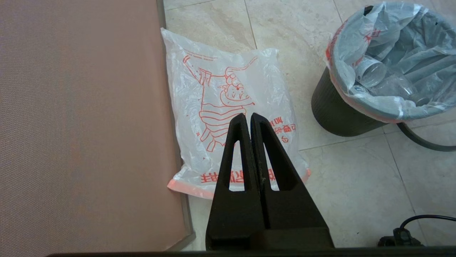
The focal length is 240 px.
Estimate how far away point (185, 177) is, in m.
0.544
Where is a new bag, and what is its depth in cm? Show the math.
Location: (228, 93)
Endpoints: (173, 114), (294, 109)
Span in the image = √((294 - 173)² + (114 - 109)²) = 121 px
True span ≈ 33.6 cm
Depth = focal length × true span / span in the image = 240 × 33.6 / 121 = 66.6 cm
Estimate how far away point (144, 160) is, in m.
0.464
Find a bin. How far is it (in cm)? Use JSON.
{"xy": [335, 110], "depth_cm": 59.6}
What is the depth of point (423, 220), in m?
0.628
